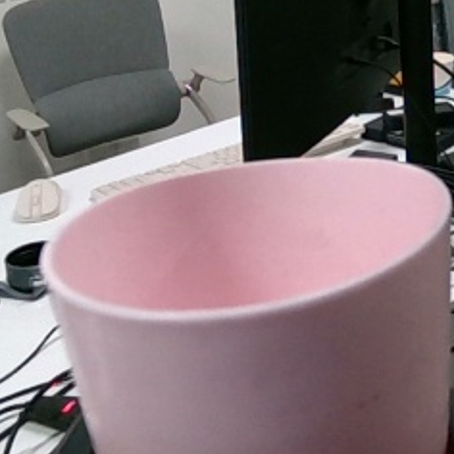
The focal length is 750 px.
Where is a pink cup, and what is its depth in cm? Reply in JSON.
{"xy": [254, 310], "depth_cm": 9.2}
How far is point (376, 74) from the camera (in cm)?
99.7
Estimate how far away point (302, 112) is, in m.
0.833
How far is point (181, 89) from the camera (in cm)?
224.4
